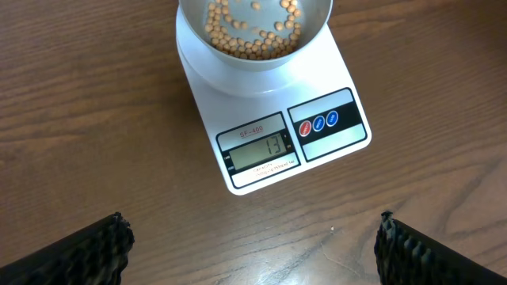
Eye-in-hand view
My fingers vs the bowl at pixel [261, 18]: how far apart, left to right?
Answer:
6 millimeters right
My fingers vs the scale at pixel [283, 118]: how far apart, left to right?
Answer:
28 millimeters right
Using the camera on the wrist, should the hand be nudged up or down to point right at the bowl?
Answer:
up
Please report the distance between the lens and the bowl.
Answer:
237 millimeters
